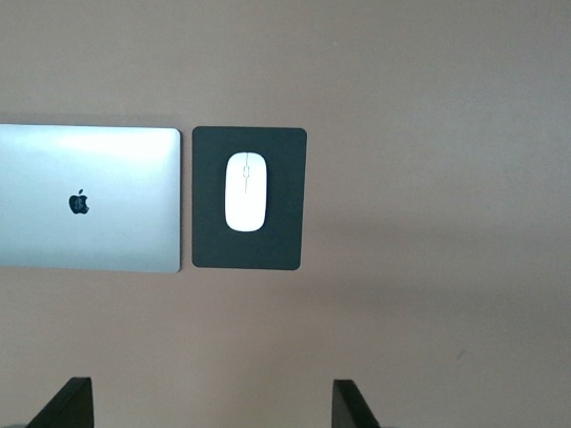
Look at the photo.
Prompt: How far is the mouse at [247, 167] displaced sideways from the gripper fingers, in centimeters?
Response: 2.3 cm to the right

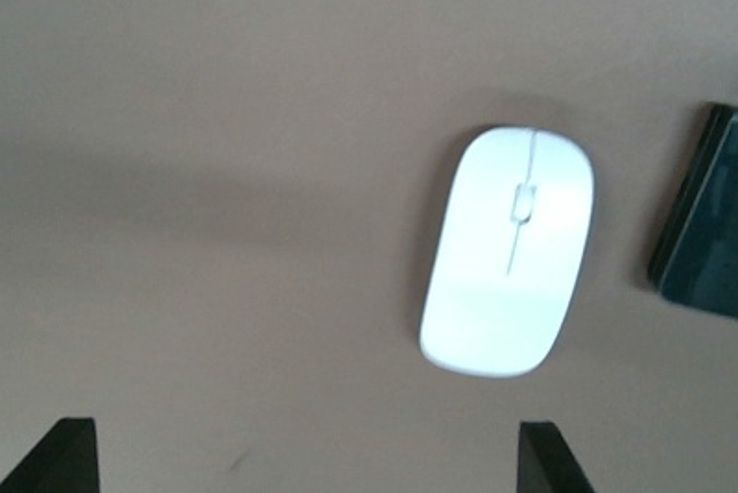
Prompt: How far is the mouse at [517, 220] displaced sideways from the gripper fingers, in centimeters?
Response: 7.4 cm to the right

